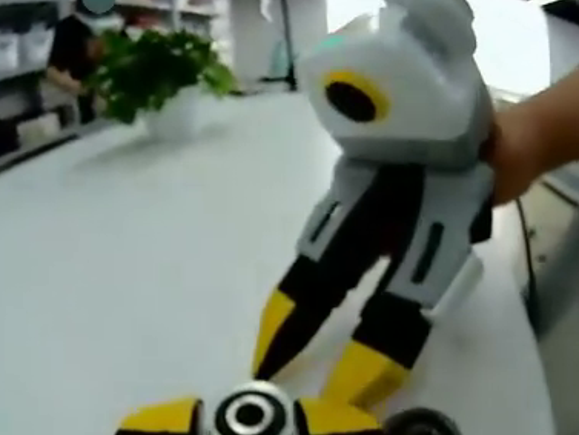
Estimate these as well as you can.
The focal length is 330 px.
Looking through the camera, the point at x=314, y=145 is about 61.1 centimeters away.
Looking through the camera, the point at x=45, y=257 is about 27.3 centimeters away.
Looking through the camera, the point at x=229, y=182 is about 43.8 centimeters away.
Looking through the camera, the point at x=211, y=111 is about 119.6 centimeters away.
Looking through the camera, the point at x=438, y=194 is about 13.1 centimeters away.
